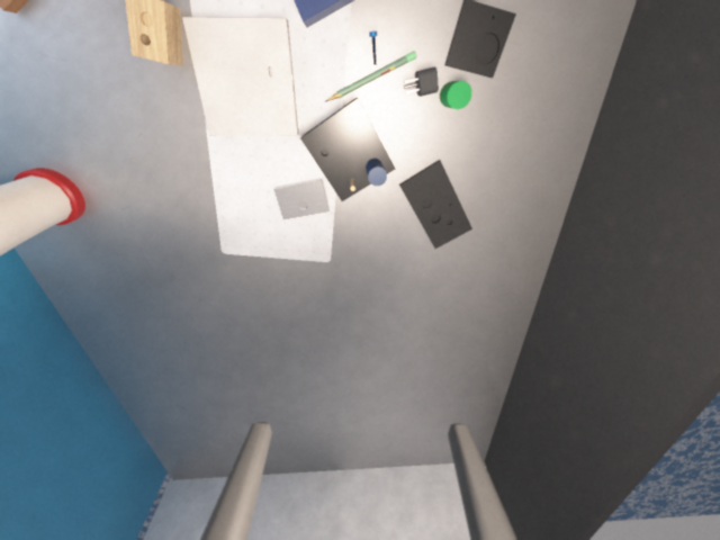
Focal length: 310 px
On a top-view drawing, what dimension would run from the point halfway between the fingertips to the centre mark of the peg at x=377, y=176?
38 mm
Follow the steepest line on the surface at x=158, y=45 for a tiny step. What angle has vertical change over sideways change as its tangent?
0°
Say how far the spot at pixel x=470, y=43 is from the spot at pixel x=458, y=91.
68 mm
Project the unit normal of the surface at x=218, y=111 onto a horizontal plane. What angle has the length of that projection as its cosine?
90°
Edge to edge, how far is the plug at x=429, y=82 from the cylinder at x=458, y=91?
9 mm
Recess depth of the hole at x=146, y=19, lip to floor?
5 mm
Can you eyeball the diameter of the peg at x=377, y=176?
25 mm
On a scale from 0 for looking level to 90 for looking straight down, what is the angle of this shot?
59°
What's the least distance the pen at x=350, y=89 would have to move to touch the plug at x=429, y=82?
14 mm
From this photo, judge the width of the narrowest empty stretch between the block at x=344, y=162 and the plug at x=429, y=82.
60 mm
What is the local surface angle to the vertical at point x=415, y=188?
90°
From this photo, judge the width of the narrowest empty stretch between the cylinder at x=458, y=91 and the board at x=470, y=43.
15 mm
